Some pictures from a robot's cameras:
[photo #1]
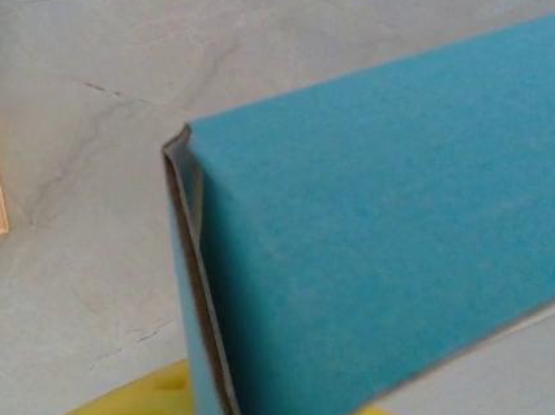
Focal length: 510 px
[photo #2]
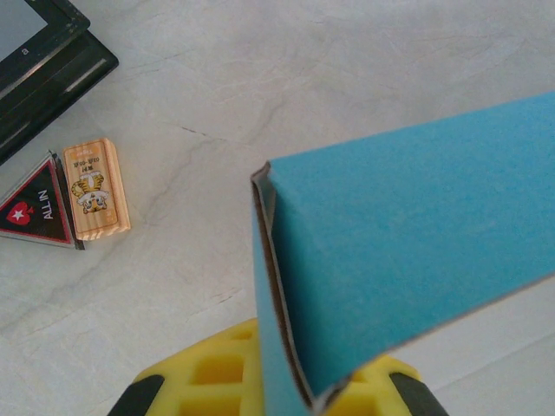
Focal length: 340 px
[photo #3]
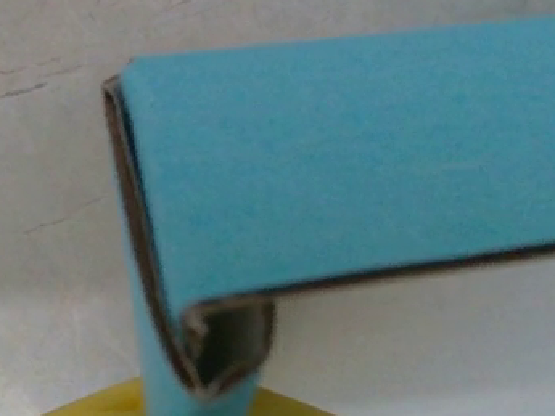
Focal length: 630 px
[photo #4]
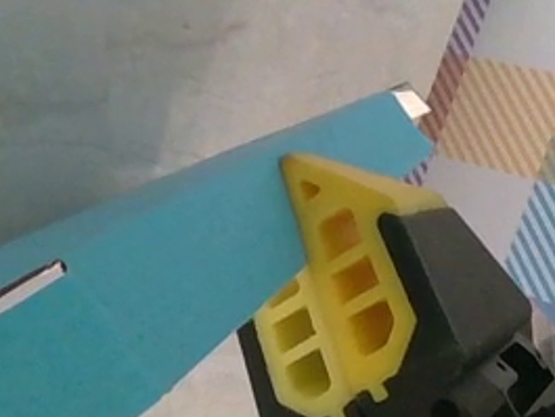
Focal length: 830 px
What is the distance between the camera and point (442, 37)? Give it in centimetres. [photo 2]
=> around 24 centimeters
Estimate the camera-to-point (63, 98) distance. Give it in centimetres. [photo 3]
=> around 12 centimeters
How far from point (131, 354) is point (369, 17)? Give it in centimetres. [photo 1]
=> around 19 centimeters
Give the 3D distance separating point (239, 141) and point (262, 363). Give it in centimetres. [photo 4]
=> around 26 centimeters
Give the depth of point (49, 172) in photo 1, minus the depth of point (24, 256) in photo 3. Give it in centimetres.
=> 10 centimeters
